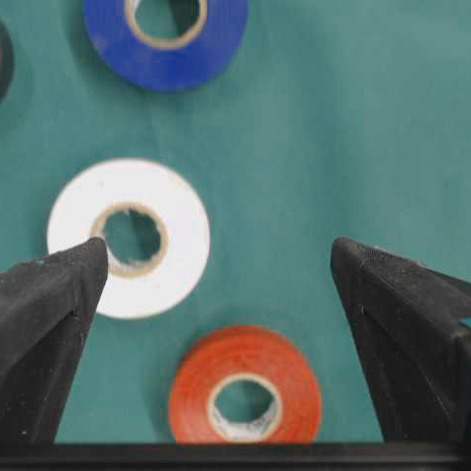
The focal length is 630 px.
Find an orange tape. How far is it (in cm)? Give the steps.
Position in the image: (235, 353)
Edges: (174, 384), (317, 384)
Span in pixels = 317 - 174 = 143 px
True span ~ 7.1 cm
Depth = focal length * true span / span in pixels = 630 * 7.1 / 143 = 31.3 cm
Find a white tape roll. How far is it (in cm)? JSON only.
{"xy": [140, 289], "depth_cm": 30.1}
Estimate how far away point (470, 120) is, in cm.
31.2
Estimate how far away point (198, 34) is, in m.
0.288
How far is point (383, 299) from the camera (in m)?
0.128
